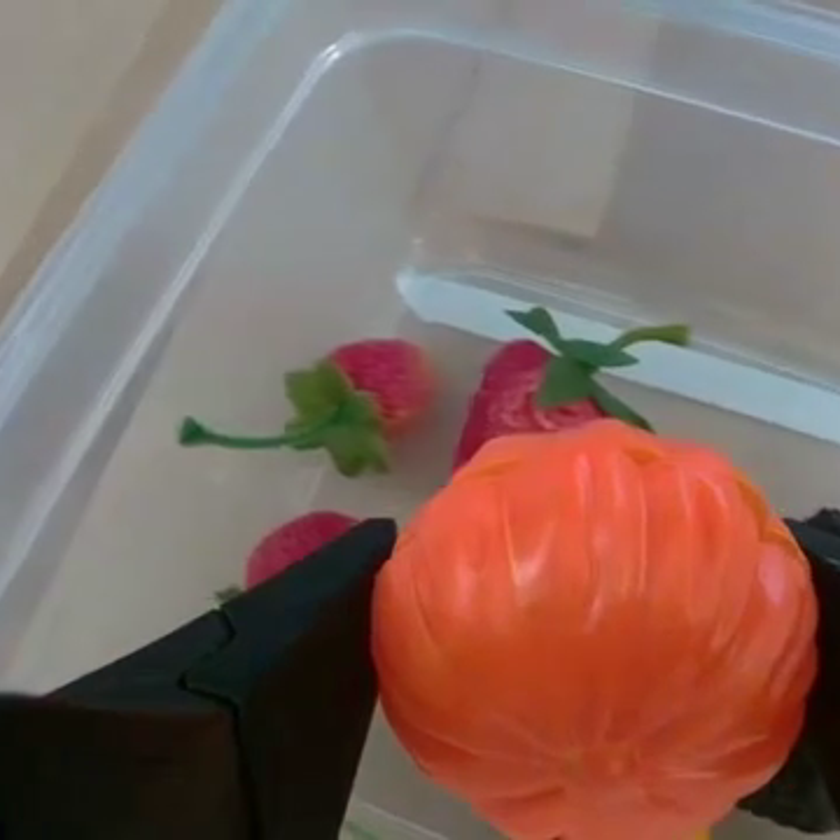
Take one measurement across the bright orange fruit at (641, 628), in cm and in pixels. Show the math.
Actual size ≈ 5.1 cm
Opposite edges: (372, 628), (817, 628)
Apparent size = 817 - 372 = 445 px
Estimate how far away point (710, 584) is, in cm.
8.0
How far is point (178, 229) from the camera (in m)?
0.116
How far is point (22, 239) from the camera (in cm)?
19.8
